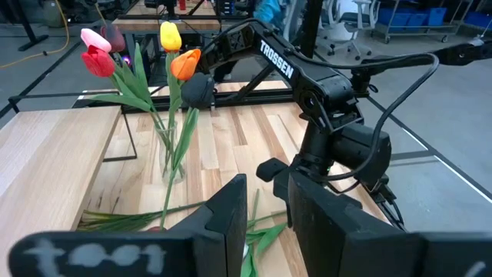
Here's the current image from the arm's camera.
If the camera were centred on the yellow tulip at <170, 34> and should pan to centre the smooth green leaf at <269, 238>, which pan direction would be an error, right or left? left
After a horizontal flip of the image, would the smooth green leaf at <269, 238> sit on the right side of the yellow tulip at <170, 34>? no
